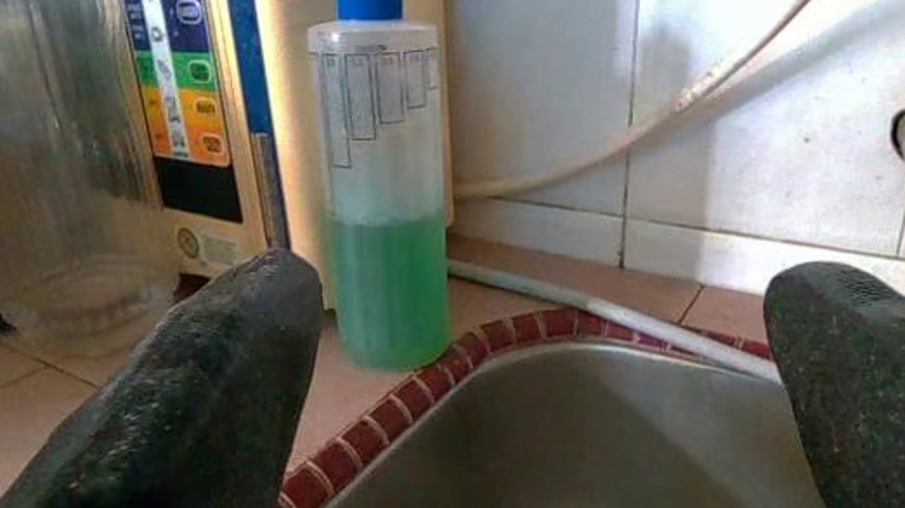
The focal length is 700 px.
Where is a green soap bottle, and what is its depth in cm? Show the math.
Pixel: (385, 169)
Edges: (321, 160), (442, 149)
Size in pixels = √((442 − 321)² + (160 − 149)²) = 121 px
Real size ≈ 5.8 cm
Depth = focal length × real size ÷ size in pixels = 700 × 5.8 ÷ 121 = 33.6 cm
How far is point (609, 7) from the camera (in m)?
0.433
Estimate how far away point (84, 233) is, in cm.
38.9
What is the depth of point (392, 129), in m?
0.317
